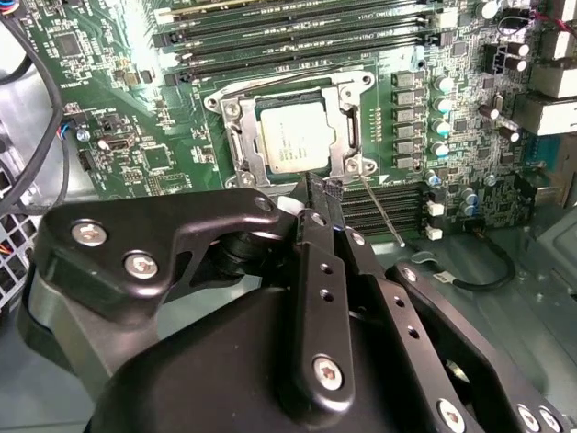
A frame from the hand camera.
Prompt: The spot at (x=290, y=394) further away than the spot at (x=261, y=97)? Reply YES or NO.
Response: NO

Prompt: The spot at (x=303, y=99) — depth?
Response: ~218 mm

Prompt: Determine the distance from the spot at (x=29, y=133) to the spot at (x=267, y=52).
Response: ~175 mm

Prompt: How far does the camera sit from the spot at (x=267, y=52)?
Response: ~206 mm

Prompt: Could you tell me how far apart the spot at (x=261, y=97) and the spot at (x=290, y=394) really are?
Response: ~186 mm

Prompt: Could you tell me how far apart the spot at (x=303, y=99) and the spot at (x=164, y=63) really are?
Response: ~81 mm

